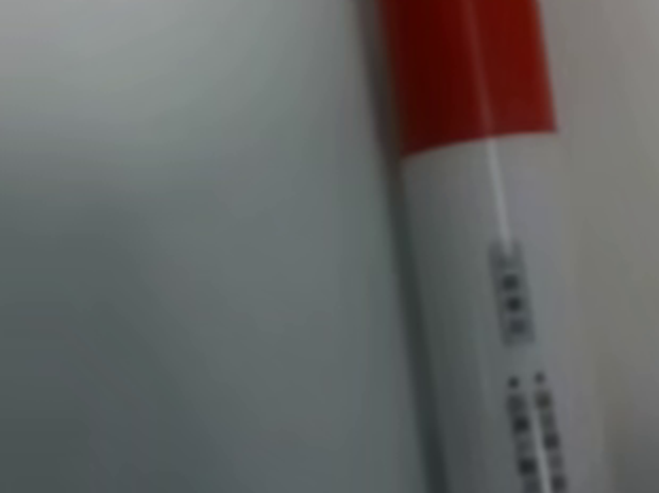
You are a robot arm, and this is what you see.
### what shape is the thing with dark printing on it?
it's a long, straight cylinder.

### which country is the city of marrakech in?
morocco

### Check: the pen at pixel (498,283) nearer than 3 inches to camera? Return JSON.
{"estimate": false}

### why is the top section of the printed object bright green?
it's not green, it's red

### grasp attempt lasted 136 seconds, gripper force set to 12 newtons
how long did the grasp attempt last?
the grasp attempt lasted 136 seconds.

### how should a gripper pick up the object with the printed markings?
close gently across its narrow width and keep a steady grip so it doesn't slip or spin.

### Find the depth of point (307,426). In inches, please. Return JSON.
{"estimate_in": 5.1}

